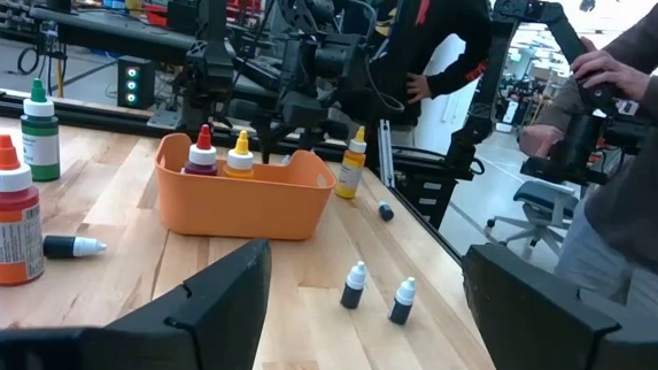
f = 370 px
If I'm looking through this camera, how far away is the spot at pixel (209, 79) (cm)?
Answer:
Estimated at 63.6 cm.
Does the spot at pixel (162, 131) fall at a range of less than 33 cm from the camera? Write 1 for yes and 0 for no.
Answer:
0
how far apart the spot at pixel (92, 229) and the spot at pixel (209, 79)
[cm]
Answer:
32.6 cm
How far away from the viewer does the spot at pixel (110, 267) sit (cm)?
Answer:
36.2 cm.
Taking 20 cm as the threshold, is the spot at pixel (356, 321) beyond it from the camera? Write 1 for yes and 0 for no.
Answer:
1
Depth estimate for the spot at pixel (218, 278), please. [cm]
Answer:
7.6 cm from the camera.
